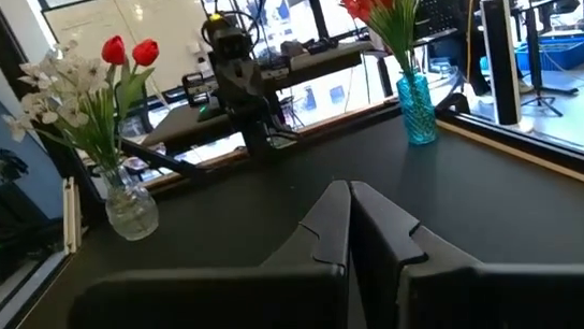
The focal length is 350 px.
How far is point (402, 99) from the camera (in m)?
0.623
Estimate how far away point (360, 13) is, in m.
0.529
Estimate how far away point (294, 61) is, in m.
1.137
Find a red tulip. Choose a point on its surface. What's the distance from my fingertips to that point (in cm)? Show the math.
Where the fingertips would meet: pixel (355, 195), depth ≈ 10.9 cm
Red tulip: pixel (146, 51), depth ≈ 56.8 cm
Forward = object depth − fingertip depth = 56.8 − 10.9 = 45.9 cm
Right of the fingertips ≈ -29.8 cm
Down from the fingertips ≈ -15.8 cm
Total distance = √(forward² + right² + down²) = √(45.9² + (-29.8)² + (-15.8)²) = 57.0 cm
